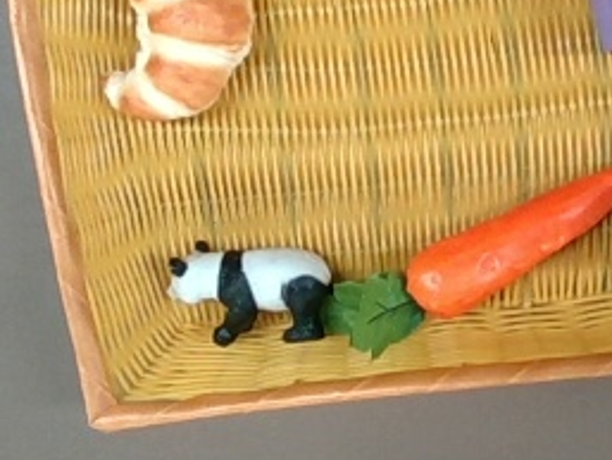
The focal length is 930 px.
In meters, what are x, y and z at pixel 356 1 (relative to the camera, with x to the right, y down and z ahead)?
(0.029, -0.129, 0.520)

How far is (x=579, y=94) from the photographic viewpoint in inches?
19.90

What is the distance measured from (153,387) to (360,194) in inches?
6.15

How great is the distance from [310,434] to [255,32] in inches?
9.29

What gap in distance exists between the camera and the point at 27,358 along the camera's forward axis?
57.6 centimetres

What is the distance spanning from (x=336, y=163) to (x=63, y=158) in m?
0.146

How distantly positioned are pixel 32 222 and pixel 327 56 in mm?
197

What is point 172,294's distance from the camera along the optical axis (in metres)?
0.549

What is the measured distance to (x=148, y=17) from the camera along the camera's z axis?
0.507m

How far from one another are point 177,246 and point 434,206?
150mm

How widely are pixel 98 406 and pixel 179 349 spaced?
0.056 metres

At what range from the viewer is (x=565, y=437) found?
535 mm

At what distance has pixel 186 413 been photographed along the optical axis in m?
0.510

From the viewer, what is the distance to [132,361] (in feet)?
1.758

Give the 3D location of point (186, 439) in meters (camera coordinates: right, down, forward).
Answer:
(-0.067, 0.123, 0.567)

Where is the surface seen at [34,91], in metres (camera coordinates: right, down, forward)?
(-0.136, -0.071, 0.496)

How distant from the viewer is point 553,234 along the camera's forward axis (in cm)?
49.2

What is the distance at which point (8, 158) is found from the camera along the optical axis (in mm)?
564
